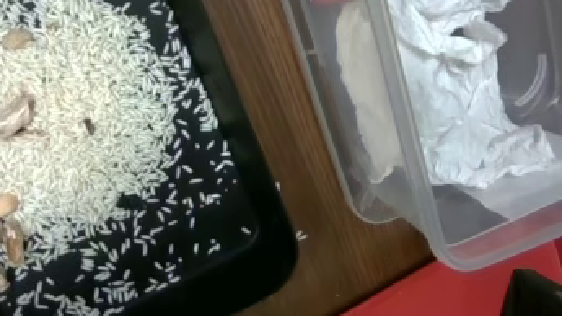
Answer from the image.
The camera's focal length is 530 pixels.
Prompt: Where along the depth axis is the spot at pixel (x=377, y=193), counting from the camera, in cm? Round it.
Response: 34 centimeters

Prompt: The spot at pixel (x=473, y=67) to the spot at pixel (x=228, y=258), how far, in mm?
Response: 186 millimeters

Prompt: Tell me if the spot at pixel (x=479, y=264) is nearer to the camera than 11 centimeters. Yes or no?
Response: no

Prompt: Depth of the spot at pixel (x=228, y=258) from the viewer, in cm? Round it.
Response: 32 centimeters

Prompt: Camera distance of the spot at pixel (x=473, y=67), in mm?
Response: 319 millimeters

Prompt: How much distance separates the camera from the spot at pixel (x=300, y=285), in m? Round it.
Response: 0.35 meters

